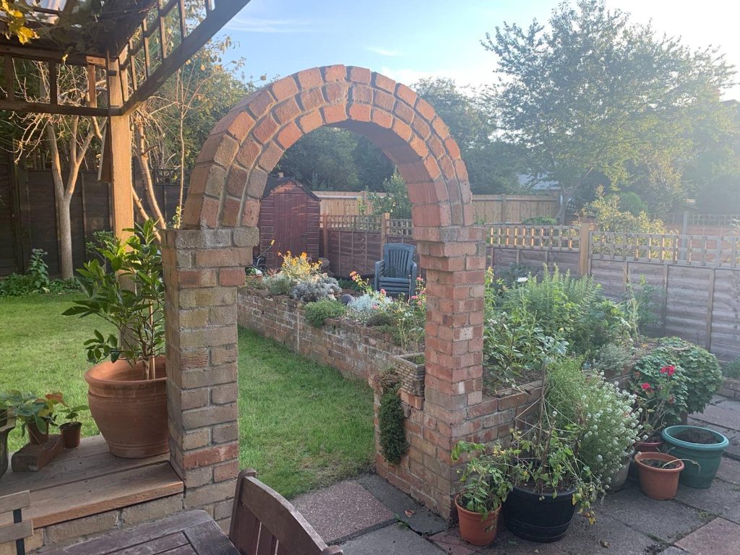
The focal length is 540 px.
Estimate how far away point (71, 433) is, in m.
2.889
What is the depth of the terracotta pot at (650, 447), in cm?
401.6
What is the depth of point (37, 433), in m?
2.742
